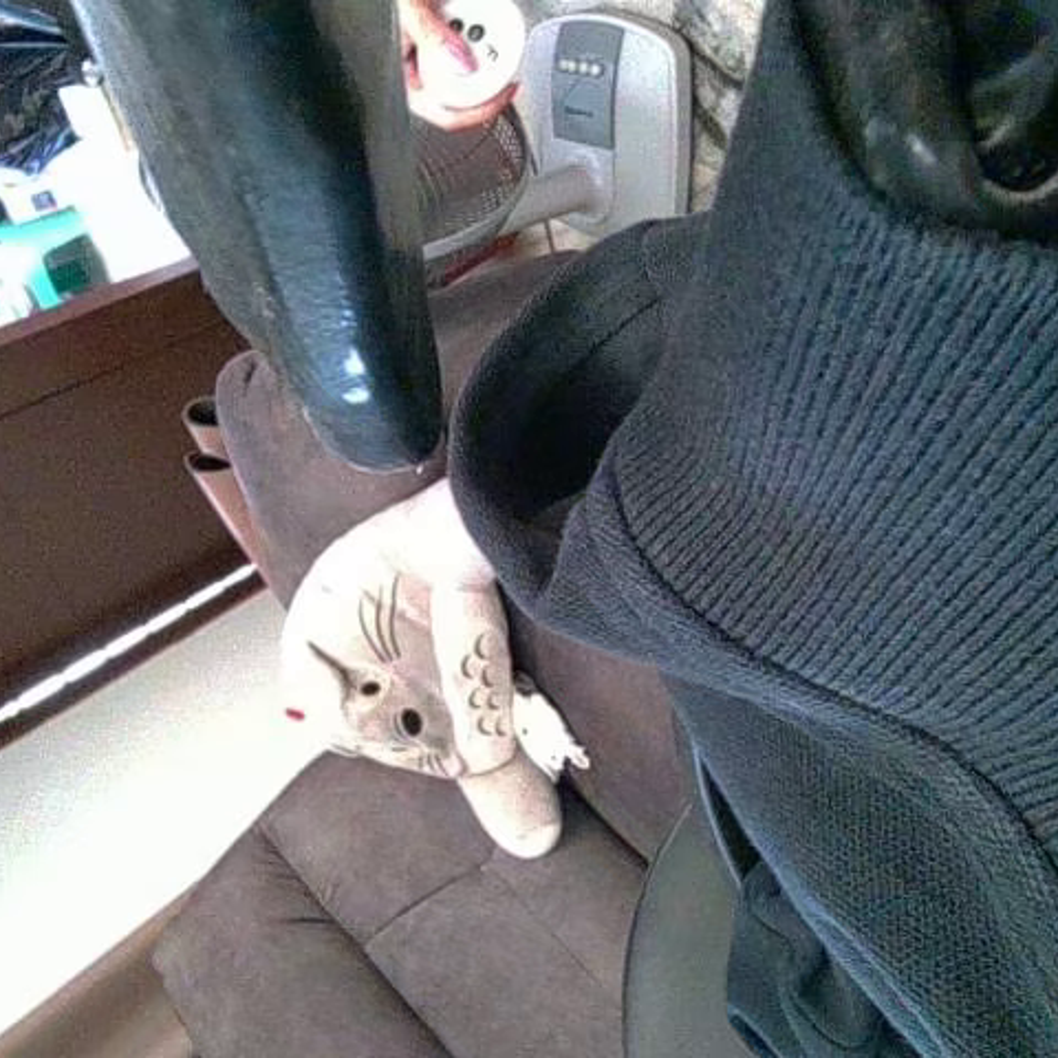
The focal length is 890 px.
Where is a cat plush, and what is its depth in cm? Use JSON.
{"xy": [397, 662], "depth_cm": 78.2}
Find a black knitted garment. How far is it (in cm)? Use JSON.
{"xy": [915, 512], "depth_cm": 6.1}
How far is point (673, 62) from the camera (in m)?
0.824
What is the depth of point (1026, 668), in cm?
6.2
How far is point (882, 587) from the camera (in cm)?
6.4
